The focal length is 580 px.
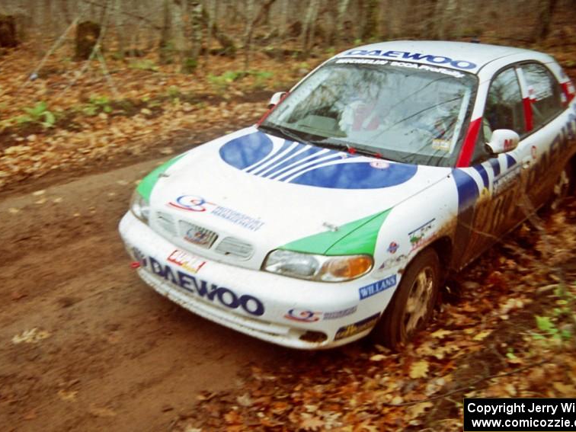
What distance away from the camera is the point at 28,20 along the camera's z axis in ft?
49.5

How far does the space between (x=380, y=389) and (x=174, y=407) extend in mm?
1295

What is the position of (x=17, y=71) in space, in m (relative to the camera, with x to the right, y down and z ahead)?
(-5.30, -2.83, 11.31)

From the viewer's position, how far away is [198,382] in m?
3.72

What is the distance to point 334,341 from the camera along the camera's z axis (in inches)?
140

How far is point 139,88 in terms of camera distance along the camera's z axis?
10442 mm

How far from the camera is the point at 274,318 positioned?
3.47 metres

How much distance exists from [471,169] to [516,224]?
1303 millimetres

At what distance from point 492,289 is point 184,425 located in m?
2.84

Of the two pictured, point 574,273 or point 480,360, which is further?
point 574,273

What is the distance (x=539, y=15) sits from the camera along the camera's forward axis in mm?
16014

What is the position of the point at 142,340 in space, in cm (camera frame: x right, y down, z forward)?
(-102, 87, 407)

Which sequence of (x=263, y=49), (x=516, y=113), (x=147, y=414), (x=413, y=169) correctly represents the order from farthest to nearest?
(x=263, y=49), (x=516, y=113), (x=413, y=169), (x=147, y=414)

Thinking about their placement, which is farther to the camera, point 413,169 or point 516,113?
point 516,113

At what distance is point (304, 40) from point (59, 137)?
707 cm

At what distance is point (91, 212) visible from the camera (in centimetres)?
608

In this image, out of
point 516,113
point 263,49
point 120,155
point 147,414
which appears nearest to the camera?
point 147,414

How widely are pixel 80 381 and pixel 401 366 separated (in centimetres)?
209

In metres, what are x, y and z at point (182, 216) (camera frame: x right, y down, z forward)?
(-0.69, 0.00, 3.80)

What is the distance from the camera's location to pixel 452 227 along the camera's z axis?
407 cm

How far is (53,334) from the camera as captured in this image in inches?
162

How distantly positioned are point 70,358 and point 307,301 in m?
1.70
